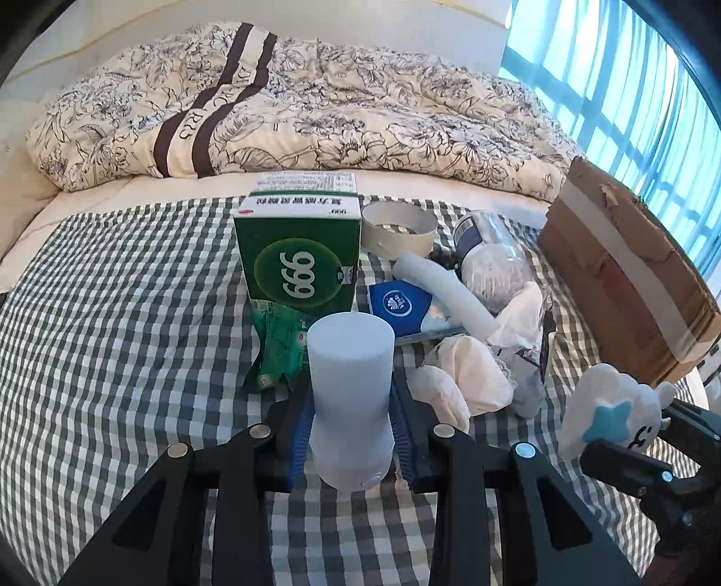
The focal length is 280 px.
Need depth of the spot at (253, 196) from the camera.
16.3 cm

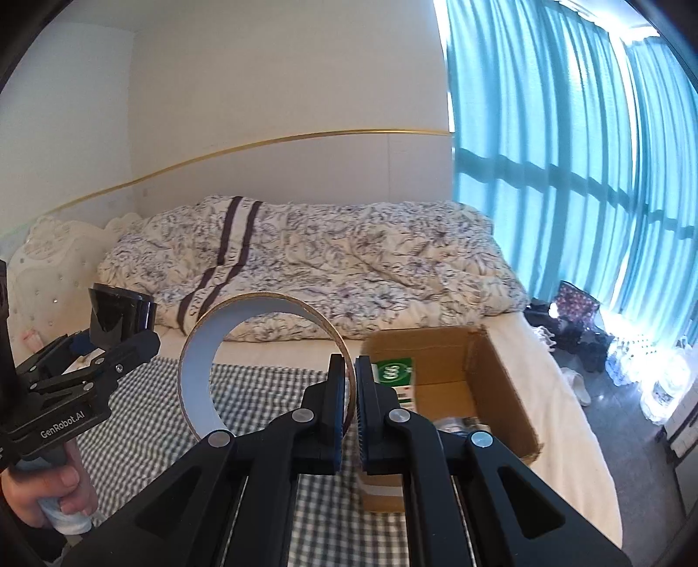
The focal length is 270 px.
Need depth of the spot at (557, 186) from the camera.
118.5 cm

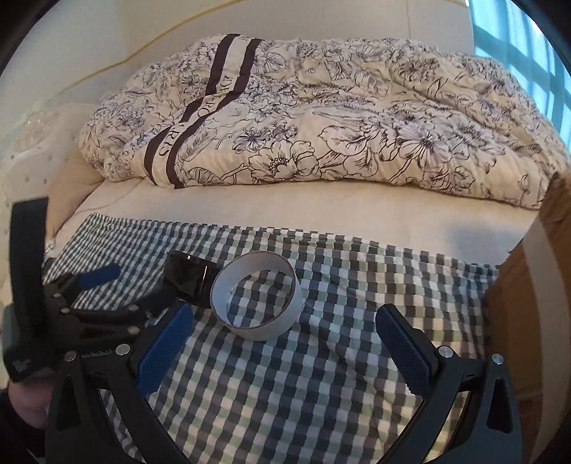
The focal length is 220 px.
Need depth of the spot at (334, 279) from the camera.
21.0 cm

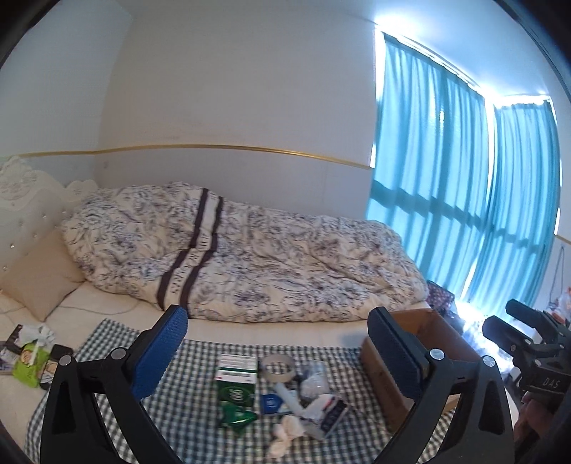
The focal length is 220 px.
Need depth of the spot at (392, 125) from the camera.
128.7 cm

